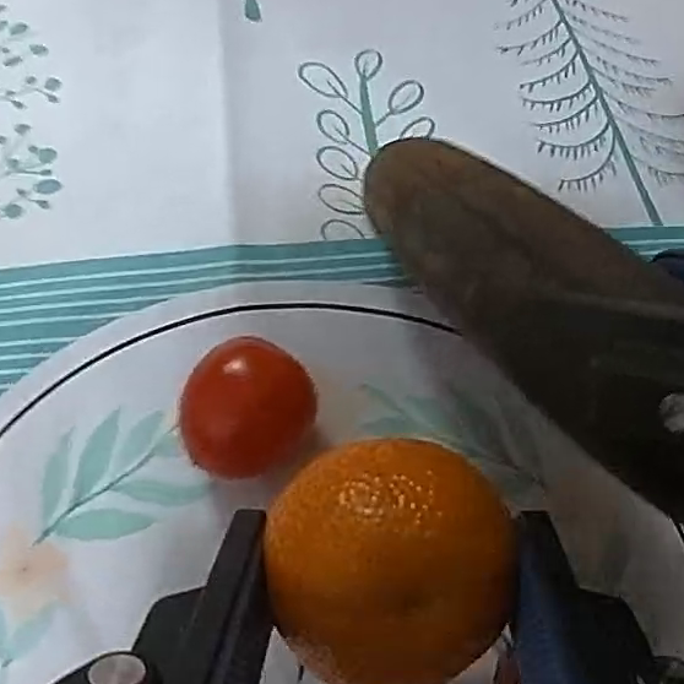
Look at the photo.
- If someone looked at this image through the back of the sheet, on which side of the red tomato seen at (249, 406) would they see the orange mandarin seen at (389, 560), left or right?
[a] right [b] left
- b
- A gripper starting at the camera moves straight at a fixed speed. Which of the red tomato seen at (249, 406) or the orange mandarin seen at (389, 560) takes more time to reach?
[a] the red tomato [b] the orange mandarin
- a
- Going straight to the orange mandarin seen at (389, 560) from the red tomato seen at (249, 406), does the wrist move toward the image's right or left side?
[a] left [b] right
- b
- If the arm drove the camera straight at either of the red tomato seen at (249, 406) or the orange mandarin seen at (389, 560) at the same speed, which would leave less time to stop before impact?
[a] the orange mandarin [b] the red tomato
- a
